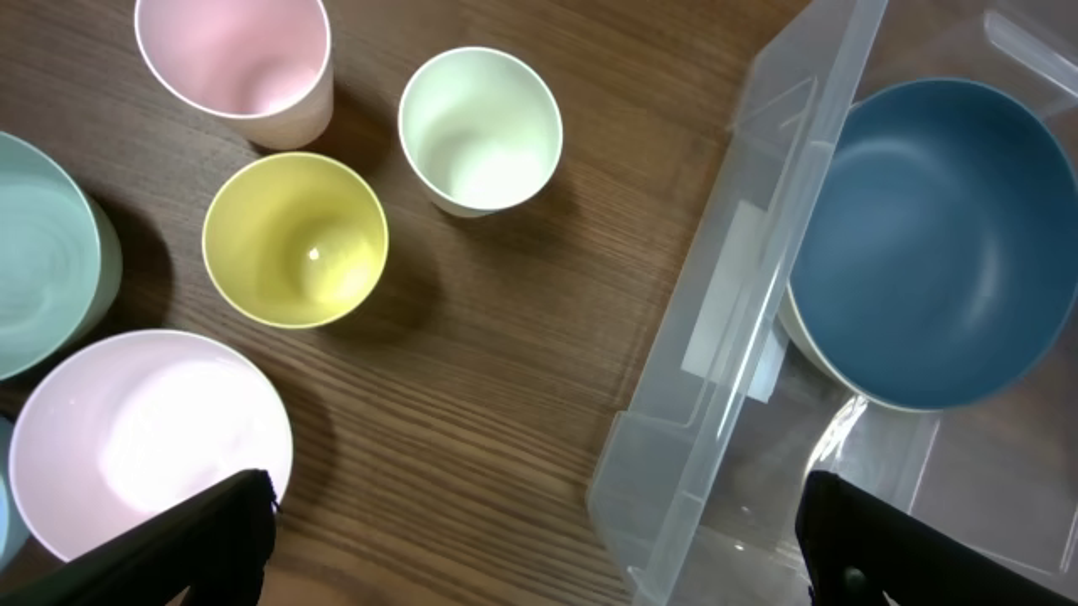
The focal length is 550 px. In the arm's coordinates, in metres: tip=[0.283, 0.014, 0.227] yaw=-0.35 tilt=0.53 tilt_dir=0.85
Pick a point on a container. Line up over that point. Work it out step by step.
Container: at (1001, 39)
Where the gripper would land: (453, 373)
Error right in the picture ≈ 0.306 m
Error up in the picture ≈ 0.200 m
Picture right, in the arm's axes = (cos(yaw), sin(yaw)) = (cos(-0.35), sin(-0.35)) = (0.939, -0.343)
Picture up, in the arm's axes = (-sin(yaw), cos(yaw)) = (0.343, 0.939)
Move = error right × picture right + error up × picture up = 0.306 × (0.939, -0.343) + 0.200 × (0.343, 0.939) = (0.356, 0.083) m
Goal = tip + move = (0.283, 0.014) + (0.356, 0.083) = (0.639, 0.097) m
Distance to move = √(0.356² + 0.083²) = 0.366 m
Lined up before the move (within 0.02 m)? 0.366 ≥ 0.02, so no
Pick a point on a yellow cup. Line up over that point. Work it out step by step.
Yellow cup: at (293, 233)
Where the gripper would land: (453, 373)
Error right in the picture ≈ -0.092 m
Error up in the picture ≈ 0.080 m
Picture right, in the arm's axes = (cos(yaw), sin(yaw)) = (cos(-0.35), sin(-0.35)) = (0.939, -0.343)
Picture up, in the arm's axes = (-sin(yaw), cos(yaw)) = (0.343, 0.939)
Move = error right × picture right + error up × picture up = -0.092 × (0.939, -0.343) + 0.080 × (0.343, 0.939) = (-0.059, 0.107) m
Goal = tip + move = (0.283, 0.014) + (-0.059, 0.107) = (0.224, 0.121) m
Distance to move = √((-0.059)² + 0.107²) = 0.122 m
Lined up before the move (within 0.02 m)? 0.122 ≥ 0.02, so no
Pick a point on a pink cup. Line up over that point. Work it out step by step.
Pink cup: at (233, 51)
Where the gripper would land: (453, 373)
Error right in the picture ≈ -0.123 m
Error up in the picture ≈ 0.177 m
Picture right, in the arm's axes = (cos(yaw), sin(yaw)) = (cos(-0.35), sin(-0.35)) = (0.939, -0.343)
Picture up, in the arm's axes = (-sin(yaw), cos(yaw)) = (0.343, 0.939)
Move = error right × picture right + error up × picture up = -0.123 × (0.939, -0.343) + 0.177 × (0.343, 0.939) = (-0.055, 0.208) m
Goal = tip + move = (0.283, 0.014) + (-0.055, 0.208) = (0.228, 0.222) m
Distance to move = √((-0.055)² + 0.208²) = 0.215 m
Lined up before the move (within 0.02 m)? 0.215 ≥ 0.02, so no
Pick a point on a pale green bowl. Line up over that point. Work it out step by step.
Pale green bowl: at (61, 263)
Where the gripper would land: (453, 373)
Error right in the picture ≈ -0.208 m
Error up in the picture ≈ 0.060 m
Picture right, in the arm's axes = (cos(yaw), sin(yaw)) = (cos(-0.35), sin(-0.35)) = (0.939, -0.343)
Picture up, in the arm's axes = (-sin(yaw), cos(yaw)) = (0.343, 0.939)
Move = error right × picture right + error up × picture up = -0.208 × (0.939, -0.343) + 0.060 × (0.343, 0.939) = (-0.175, 0.128) m
Goal = tip + move = (0.283, 0.014) + (-0.175, 0.128) = (0.108, 0.142) m
Distance to move = √((-0.175)² + 0.128²) = 0.217 m
Lined up before the move (within 0.02 m)? 0.217 ≥ 0.02, so no
